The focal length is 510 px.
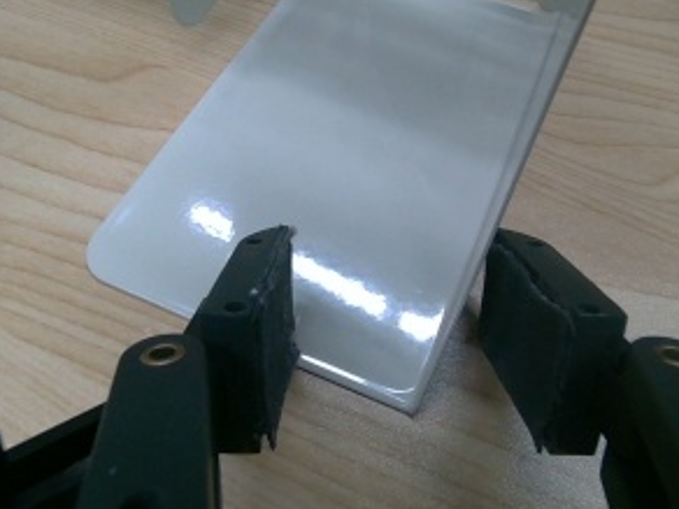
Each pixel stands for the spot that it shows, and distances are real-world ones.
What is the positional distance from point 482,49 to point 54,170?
0.417 feet

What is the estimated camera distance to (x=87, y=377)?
0.350ft

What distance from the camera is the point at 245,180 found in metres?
0.131

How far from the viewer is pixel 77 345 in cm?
11.0

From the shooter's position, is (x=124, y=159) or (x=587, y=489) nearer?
(x=587, y=489)

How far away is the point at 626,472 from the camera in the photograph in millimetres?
64

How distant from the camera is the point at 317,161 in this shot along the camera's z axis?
0.436ft

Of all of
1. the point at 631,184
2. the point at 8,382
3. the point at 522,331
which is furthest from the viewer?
the point at 631,184

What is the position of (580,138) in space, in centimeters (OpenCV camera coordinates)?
(6.5, -3.2, 13.6)

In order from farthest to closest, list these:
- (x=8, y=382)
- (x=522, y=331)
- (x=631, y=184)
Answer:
(x=631, y=184), (x=8, y=382), (x=522, y=331)

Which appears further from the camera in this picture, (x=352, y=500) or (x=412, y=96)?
(x=412, y=96)

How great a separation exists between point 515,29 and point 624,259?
0.272 feet

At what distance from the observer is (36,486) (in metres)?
0.060

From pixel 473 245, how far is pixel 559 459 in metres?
0.049

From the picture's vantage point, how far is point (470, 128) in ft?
0.449

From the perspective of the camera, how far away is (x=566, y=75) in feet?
0.485

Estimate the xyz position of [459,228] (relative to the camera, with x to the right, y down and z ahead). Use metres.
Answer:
(0.029, -0.006, 0.121)

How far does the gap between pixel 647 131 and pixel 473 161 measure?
51 mm

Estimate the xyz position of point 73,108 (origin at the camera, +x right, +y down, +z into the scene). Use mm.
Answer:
(-77, -43, 147)

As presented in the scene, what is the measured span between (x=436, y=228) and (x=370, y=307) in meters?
0.026

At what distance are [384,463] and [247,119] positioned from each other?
9.6cm

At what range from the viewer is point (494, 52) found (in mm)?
151

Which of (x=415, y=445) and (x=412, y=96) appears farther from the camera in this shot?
(x=412, y=96)
